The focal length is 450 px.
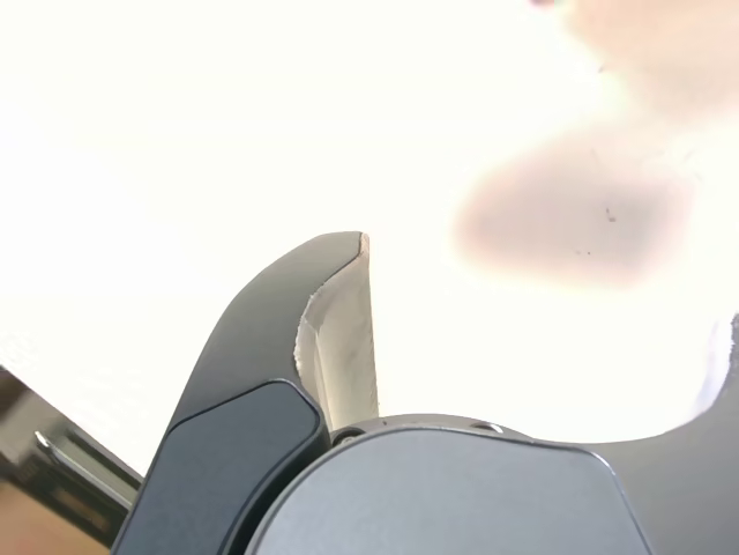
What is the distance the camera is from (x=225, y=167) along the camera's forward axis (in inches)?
9.89

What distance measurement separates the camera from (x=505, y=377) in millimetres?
278

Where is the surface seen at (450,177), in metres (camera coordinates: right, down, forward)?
(0.043, -0.050, 0.226)

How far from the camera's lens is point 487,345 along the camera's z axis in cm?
26.9

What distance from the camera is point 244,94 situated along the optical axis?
9.01 inches

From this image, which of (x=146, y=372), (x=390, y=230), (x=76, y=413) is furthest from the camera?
(x=76, y=413)

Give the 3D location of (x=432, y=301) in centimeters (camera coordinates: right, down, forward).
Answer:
(3.9, 1.3, 26.3)

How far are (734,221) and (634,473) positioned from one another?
0.688 ft

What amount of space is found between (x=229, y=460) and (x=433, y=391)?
0.811ft

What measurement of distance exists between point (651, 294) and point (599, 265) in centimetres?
3.2

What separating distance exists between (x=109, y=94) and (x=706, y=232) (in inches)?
12.38

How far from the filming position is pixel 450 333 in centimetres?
27.1

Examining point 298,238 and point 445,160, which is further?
point 298,238

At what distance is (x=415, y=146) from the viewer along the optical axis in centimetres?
22.2

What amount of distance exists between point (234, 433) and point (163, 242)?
9.89 inches

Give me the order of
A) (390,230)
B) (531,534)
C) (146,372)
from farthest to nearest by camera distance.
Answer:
1. (146,372)
2. (390,230)
3. (531,534)

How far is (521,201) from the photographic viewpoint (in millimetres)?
223

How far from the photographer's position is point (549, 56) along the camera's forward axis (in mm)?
191

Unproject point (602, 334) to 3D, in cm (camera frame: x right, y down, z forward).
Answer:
(13.1, 3.1, 24.9)

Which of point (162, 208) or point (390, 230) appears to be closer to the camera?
point (390, 230)

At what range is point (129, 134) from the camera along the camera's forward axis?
25.5cm

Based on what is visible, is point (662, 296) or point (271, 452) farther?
point (662, 296)
